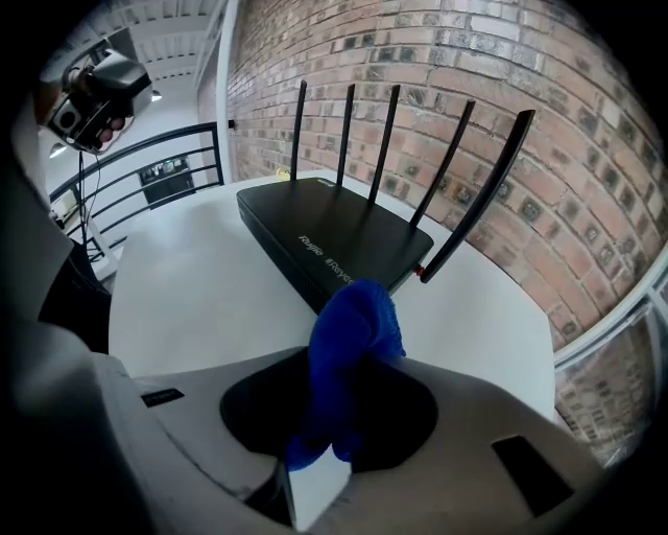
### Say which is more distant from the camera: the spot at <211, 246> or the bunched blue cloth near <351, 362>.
the spot at <211, 246>

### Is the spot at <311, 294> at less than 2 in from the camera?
nope

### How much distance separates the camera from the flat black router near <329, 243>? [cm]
15.7 cm

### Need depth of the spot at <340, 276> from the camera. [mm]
129 mm

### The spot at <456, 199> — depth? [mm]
306 mm

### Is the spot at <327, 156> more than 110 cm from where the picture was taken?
nope

